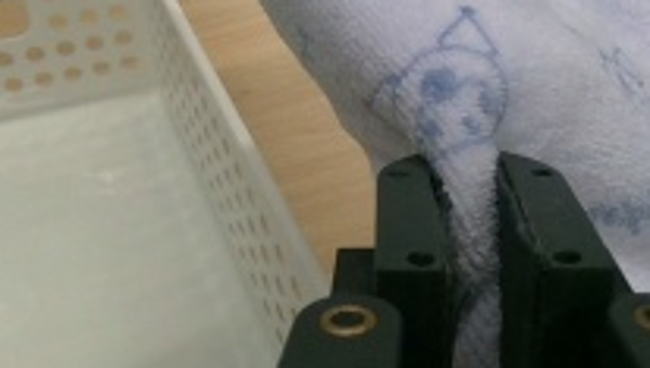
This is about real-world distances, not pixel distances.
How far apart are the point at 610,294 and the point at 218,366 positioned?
0.742ft

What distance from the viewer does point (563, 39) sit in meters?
0.119

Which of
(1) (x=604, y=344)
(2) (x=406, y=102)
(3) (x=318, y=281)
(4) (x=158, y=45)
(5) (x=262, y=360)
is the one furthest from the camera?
(4) (x=158, y=45)

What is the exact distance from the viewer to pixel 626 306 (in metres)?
0.070

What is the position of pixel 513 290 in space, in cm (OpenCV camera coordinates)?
(2.4, 1.4, 8.6)

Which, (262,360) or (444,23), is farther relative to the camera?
(262,360)

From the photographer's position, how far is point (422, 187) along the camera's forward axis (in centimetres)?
9.5

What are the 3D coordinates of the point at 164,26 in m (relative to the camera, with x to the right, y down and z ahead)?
(-0.076, -0.076, 0.337)

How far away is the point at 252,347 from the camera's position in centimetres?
28.4

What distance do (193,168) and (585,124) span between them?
0.265 metres

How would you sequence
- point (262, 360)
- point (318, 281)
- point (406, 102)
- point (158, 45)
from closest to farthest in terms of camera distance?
point (406, 102) → point (318, 281) → point (262, 360) → point (158, 45)

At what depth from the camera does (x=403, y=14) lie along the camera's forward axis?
0.367ft

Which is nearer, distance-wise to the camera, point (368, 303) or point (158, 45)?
point (368, 303)

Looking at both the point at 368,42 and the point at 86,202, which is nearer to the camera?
the point at 368,42

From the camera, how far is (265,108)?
1.327 ft

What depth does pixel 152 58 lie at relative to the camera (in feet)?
1.297

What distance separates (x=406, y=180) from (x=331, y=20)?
3.6 centimetres

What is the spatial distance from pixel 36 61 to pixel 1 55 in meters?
0.016

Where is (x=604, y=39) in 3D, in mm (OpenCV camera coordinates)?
(62, -32, 145)

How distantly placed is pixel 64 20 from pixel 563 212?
0.339 m

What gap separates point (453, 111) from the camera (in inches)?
4.12

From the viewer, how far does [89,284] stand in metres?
0.308

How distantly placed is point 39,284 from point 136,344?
56 mm
